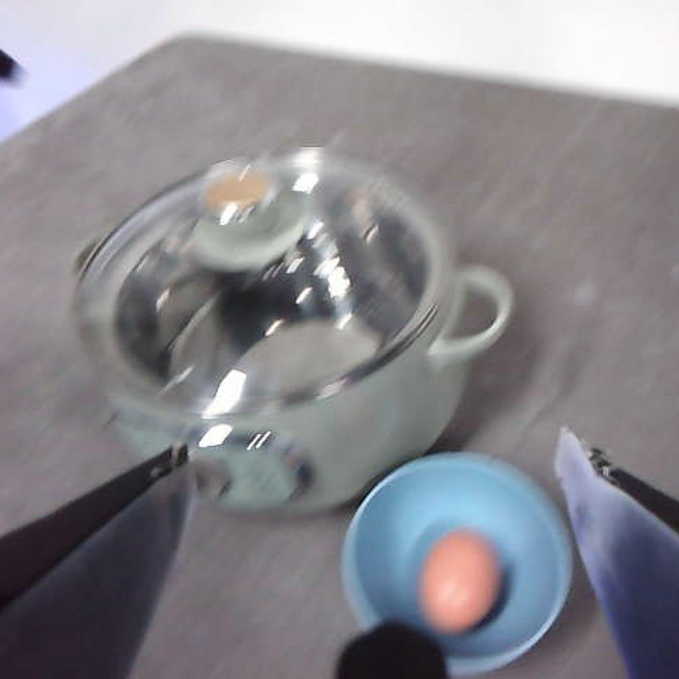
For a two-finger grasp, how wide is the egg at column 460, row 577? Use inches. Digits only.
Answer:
1.8
